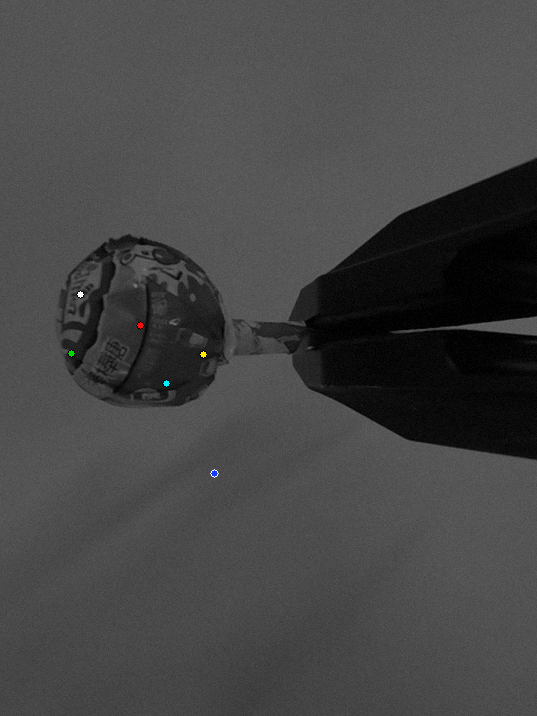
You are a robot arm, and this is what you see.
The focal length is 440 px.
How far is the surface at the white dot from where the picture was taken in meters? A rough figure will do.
About 0.08 m.
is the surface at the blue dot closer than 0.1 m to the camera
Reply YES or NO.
NO.
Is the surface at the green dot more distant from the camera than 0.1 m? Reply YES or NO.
NO.
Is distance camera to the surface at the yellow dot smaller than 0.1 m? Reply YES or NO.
YES.
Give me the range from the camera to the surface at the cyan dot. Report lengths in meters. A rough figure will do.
0.08 m or so.
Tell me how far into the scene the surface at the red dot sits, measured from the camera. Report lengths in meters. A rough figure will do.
Roughly 0.07 m from the viewpoint.
